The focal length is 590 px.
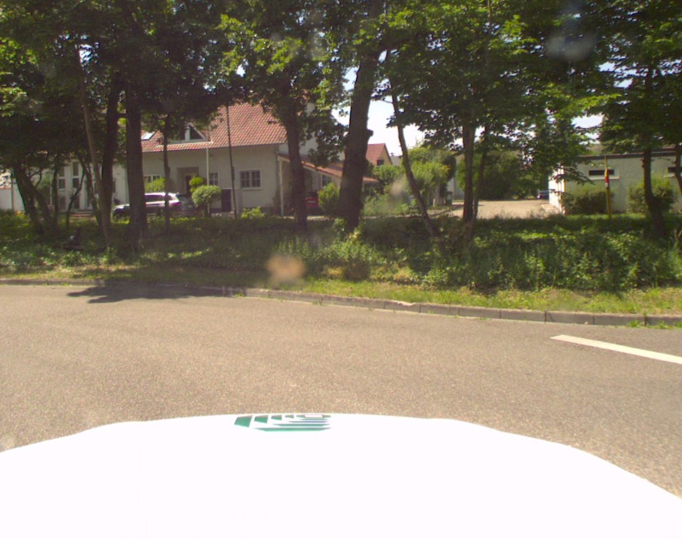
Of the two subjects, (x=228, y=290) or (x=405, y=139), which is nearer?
(x=228, y=290)

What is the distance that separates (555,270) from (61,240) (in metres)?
14.8

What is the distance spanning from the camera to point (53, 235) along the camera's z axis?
18.1 meters

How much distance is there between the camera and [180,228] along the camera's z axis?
18118mm

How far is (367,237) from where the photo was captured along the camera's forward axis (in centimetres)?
1489

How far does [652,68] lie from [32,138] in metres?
16.0

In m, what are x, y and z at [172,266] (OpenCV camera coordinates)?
(-3.72, -0.06, 12.60)

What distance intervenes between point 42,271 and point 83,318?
17.8ft

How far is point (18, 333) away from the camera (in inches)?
272

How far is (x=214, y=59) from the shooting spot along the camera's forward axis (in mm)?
14403

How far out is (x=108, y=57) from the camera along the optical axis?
11616mm

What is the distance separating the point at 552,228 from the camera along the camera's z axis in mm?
15335

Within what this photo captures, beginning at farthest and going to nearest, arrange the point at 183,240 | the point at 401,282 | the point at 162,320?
the point at 183,240 → the point at 401,282 → the point at 162,320

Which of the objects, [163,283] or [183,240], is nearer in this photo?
[163,283]

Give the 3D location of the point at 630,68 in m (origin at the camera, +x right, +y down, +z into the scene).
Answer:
(5.58, -3.93, 11.98)

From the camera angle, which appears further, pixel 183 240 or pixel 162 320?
pixel 183 240

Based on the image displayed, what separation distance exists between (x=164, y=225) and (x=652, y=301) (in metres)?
16.3

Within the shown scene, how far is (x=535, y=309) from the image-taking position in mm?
7560

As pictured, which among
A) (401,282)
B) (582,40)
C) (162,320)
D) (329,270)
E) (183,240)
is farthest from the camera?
(582,40)

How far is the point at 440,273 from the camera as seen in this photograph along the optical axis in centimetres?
930

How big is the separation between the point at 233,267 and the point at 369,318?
5.27 m

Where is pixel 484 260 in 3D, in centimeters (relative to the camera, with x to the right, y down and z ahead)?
(208, -17, 928)

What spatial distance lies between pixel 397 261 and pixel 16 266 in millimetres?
8839
